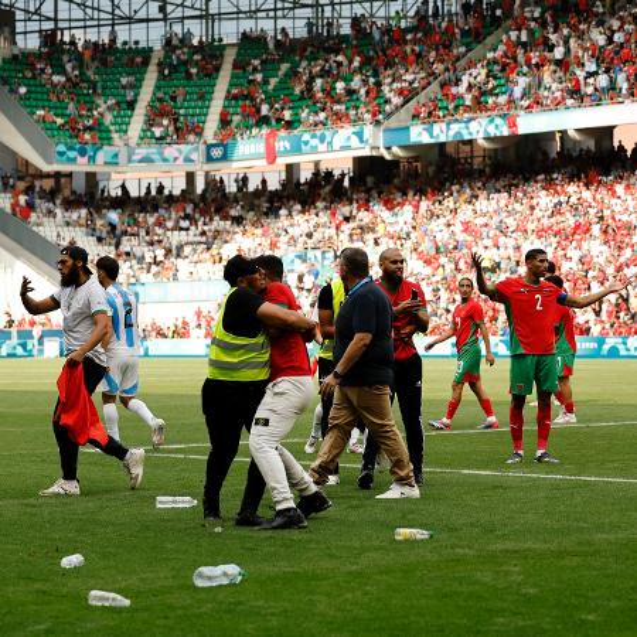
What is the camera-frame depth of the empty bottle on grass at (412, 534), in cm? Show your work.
Opposite edges: (393, 534), (432, 534)
Physical size parallel to the image plane ≈ 26.5 cm
Size in pixels = 432 − 393 = 39 px
Focal length ≈ 1490 px
Distance from the camera = focal length × physical size ÷ size in pixels = 1490 × 26.5 ÷ 39 = 1012.4 cm
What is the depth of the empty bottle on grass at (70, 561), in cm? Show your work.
Opposite edges: (60, 564), (84, 558)
Physical size parallel to the image plane ≈ 15.8 cm
Size in pixels = √((84 − 60)² + (564 − 558)²) = 25 px
Distance from the camera = focal length × physical size ÷ size in pixels = 1490 × 15.8 ÷ 25 = 941.7 cm
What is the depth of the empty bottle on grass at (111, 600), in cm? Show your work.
Opposite edges: (87, 597), (130, 601)
Physical size parallel to the image plane ≈ 23.2 cm
Size in pixels = √((130 − 87)² + (601 − 597)²) = 43 px
Distance from the camera = focal length × physical size ÷ size in pixels = 1490 × 23.2 ÷ 43 = 803.9 cm
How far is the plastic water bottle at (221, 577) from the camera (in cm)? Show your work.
Opposite edges: (192, 578), (244, 574)
Physical size parallel to the image plane ≈ 30.0 cm
Size in pixels = √((244 − 192)² + (578 − 574)²) = 52 px
Distance from the camera = focal length × physical size ÷ size in pixels = 1490 × 30.0 ÷ 52 = 859.6 cm
